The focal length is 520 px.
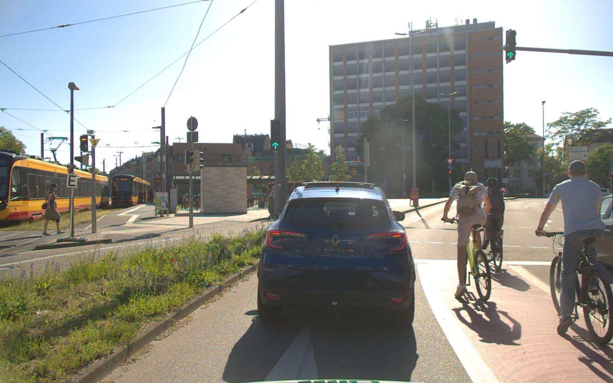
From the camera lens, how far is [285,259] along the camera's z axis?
544 centimetres

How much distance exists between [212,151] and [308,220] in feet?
215

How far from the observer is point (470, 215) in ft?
24.4

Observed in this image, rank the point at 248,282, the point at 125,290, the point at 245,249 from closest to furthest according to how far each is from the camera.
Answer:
the point at 125,290
the point at 248,282
the point at 245,249

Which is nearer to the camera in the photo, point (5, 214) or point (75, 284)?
point (75, 284)

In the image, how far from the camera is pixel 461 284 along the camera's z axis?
7433 mm

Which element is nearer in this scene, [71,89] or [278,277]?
[278,277]

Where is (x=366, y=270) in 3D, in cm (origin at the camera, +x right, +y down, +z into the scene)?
(56, 81, 531)

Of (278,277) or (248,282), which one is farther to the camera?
(248,282)

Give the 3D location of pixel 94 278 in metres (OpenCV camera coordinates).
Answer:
(-3.18, 1.25, 7.54)

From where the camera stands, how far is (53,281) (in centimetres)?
691

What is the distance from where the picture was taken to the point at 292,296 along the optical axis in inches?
209

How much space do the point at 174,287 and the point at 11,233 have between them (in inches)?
687

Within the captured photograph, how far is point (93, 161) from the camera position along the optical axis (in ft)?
62.8

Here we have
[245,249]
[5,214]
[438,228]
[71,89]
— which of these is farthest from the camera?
[5,214]

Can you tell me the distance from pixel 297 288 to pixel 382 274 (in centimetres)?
88

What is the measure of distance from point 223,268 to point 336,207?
12.2ft

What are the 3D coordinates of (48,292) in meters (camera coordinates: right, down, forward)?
(-3.45, 1.30, 6.75)

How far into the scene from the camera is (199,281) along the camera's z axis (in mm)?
7328

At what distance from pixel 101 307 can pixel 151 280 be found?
1102 millimetres

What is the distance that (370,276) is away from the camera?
532cm

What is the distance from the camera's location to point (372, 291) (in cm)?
520

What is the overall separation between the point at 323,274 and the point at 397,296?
0.80 meters
